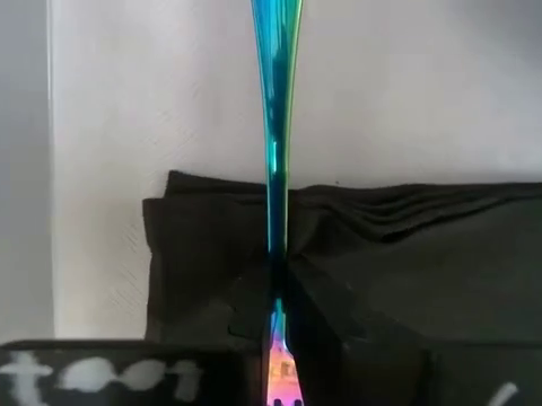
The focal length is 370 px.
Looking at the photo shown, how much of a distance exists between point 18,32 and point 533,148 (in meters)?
0.17

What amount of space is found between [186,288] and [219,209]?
1.21 inches

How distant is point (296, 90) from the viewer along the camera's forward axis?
0.383 ft

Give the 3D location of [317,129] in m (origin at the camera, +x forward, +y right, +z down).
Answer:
(0.121, 0.015, -0.024)

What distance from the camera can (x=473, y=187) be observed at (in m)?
0.13

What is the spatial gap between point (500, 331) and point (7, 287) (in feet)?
0.60

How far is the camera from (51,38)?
10.0cm

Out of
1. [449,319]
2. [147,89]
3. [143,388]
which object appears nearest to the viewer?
[143,388]

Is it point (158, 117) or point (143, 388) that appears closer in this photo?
point (143, 388)

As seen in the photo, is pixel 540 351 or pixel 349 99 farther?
pixel 349 99

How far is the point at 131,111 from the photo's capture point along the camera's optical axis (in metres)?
0.11

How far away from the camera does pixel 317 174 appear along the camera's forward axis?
125 mm

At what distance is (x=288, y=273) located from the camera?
0.09 m

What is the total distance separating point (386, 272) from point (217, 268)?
0.06 m

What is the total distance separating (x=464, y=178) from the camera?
5.13 inches

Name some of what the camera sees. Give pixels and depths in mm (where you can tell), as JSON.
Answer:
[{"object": "tines", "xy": [277, 360]}, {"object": "iridescent fork", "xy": [274, 169], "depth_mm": 117}]

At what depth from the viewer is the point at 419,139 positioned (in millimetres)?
126

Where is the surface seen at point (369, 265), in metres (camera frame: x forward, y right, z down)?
(0.130, 0.034, 0.022)
